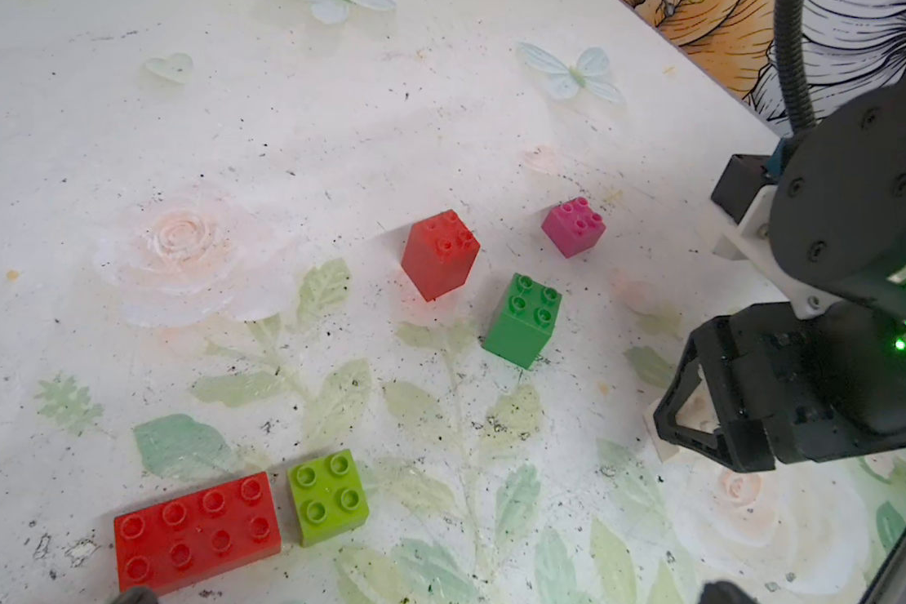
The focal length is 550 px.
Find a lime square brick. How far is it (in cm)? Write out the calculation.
Location: (325, 481)
Endpoints: (295, 508), (361, 486)
Size in the image = √((361 − 295)² + (508 − 486)²) = 70 px
Actual size ≈ 3.0 cm
Distance from the camera = focal length × actual size ÷ size in the image = 550 × 3.0 ÷ 70 = 23.6 cm
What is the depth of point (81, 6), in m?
0.428
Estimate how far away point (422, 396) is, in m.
0.311
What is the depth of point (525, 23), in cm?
57.2
